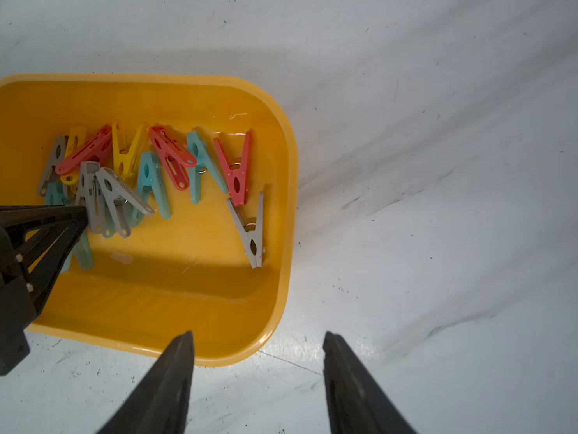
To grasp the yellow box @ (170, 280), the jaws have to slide left.
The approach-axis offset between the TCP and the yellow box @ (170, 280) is 0.113 m.
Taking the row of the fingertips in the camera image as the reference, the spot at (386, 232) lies above it.
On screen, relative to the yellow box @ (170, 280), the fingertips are lower.
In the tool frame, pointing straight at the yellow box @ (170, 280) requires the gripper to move down.
